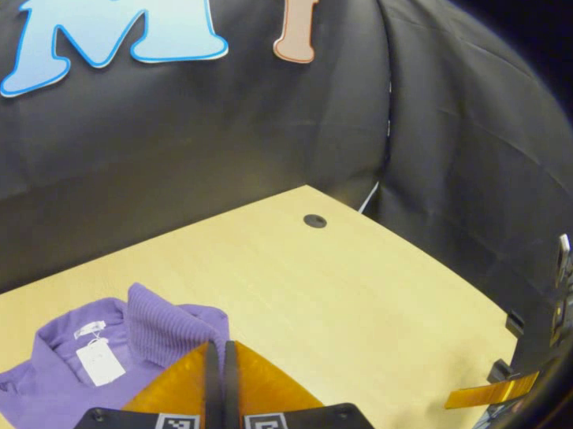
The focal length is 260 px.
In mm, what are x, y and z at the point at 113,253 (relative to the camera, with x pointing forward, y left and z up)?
(352, 294, -72)

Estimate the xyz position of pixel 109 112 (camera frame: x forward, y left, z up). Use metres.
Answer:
(0.252, 0.224, 0.167)

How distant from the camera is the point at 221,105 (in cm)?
36.5

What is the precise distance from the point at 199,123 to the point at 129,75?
0.470ft

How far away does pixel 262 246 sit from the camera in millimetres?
434

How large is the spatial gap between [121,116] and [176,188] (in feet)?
0.547

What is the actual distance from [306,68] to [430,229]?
63.1cm

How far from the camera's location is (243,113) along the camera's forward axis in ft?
1.319

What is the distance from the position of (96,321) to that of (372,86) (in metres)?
0.846

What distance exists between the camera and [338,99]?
54.8cm

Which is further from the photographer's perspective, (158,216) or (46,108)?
(158,216)

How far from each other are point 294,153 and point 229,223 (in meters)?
0.223

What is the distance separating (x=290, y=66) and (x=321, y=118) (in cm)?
16.2

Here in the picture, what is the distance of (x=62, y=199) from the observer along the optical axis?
0.840 ft

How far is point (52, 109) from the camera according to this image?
19.1 cm

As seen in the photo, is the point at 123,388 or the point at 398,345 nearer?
the point at 123,388

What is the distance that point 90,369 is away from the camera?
5.84 inches

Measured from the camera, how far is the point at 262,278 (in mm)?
356

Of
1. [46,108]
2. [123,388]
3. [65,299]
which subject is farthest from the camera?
[65,299]

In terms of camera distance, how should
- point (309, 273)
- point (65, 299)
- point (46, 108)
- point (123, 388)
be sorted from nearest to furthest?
point (123, 388) → point (46, 108) → point (65, 299) → point (309, 273)

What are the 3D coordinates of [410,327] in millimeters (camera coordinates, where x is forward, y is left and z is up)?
(297, -190, -171)

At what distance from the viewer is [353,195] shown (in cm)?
82.2

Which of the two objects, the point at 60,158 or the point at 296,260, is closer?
the point at 60,158
